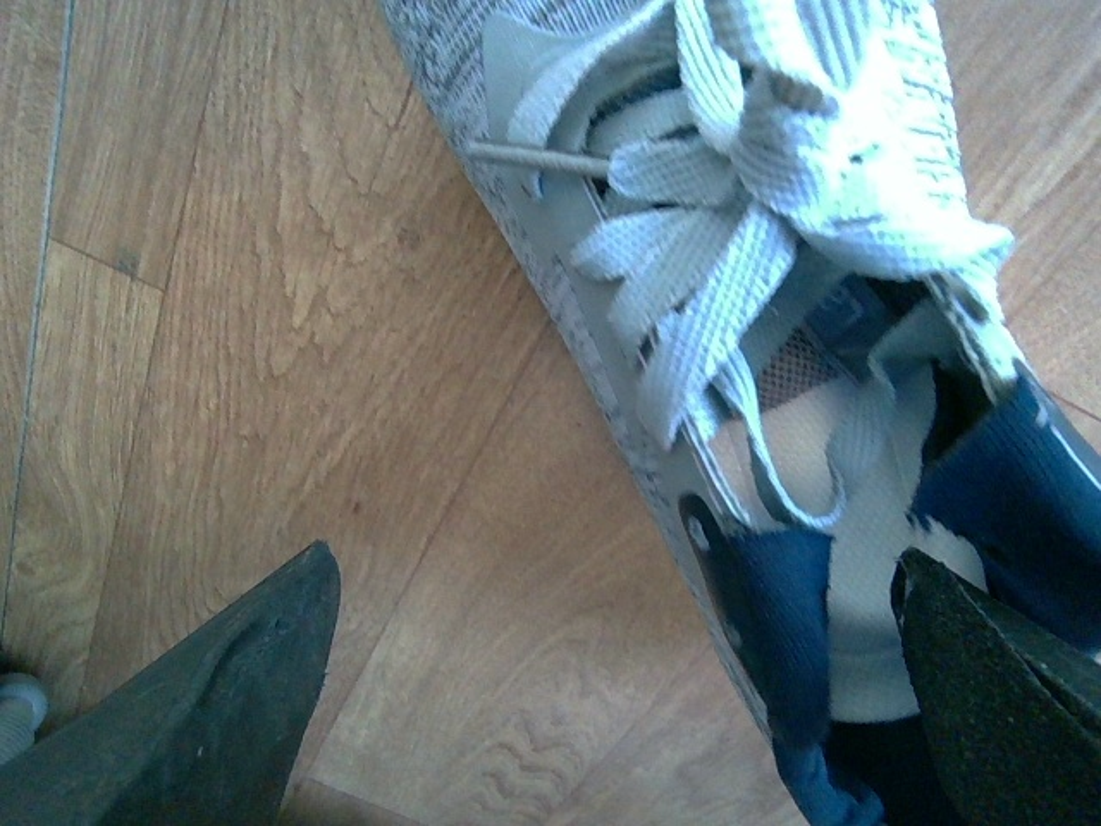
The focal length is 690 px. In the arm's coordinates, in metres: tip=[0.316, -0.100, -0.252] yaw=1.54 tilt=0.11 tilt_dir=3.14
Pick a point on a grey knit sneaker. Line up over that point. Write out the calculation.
Grey knit sneaker: at (719, 184)
Going straight down, the gripper lands at: (579, 350)
Offset right in the image: about 0.010 m
Offset up in the image: about 0.053 m
Image right, in the arm's axes = (cos(yaw), sin(yaw)) = (cos(1.54), sin(1.54)) = (0.031, 1.000)
Image up, in the arm's axes = (-sin(yaw), cos(yaw)) = (-1.000, 0.031)
Move = offset right * image right + offset up * image up = 0.010 * (0.031, 1.000) + 0.053 * (-1.000, 0.031) = (-0.053, 0.012) m
New position = tip + move = (0.316, -0.100) + (-0.053, 0.012) = (0.263, -0.088) m
Distance to move = sqrt((-0.053)^2 + 0.012^2) = 0.054 m
Already lined up (within 0.02 m)? 0.054 >= 0.02, so no
